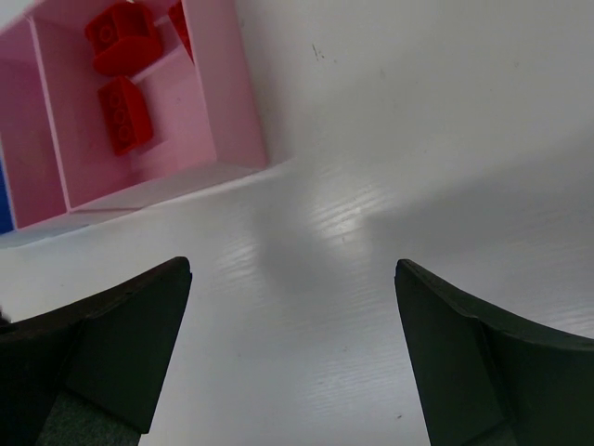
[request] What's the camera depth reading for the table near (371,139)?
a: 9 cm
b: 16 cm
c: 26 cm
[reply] c: 26 cm
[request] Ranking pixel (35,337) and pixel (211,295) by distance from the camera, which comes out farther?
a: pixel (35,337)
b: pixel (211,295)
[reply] b: pixel (211,295)
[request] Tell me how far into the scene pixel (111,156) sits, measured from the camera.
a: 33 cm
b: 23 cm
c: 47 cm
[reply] a: 33 cm
